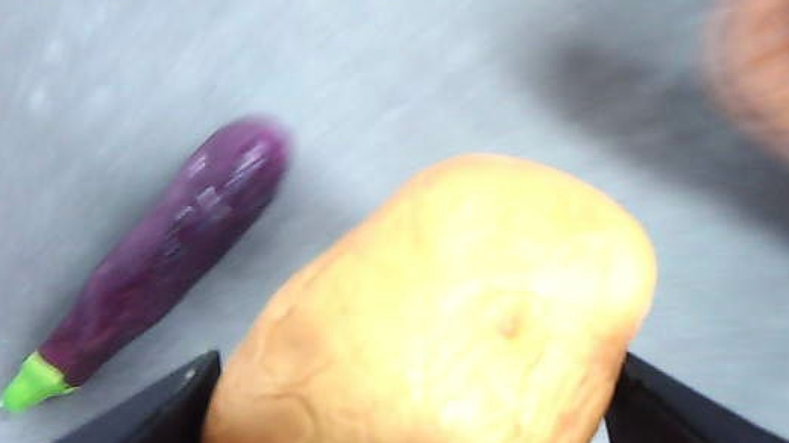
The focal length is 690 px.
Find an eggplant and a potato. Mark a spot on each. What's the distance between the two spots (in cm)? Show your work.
Eggplant: at (228, 181), depth ≈ 31.4 cm
Potato: at (414, 396), depth ≈ 8.8 cm
Gap across the image ≈ 9.5 cm
Depth gap = 31.4 - 8.8 = 22.6 cm
Total distance = √(gap across the image² + depth gap²) = √(9.5² + 22.6²) = 24.5 cm
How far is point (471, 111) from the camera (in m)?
0.366
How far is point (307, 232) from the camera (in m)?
0.343
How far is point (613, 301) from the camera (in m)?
0.102
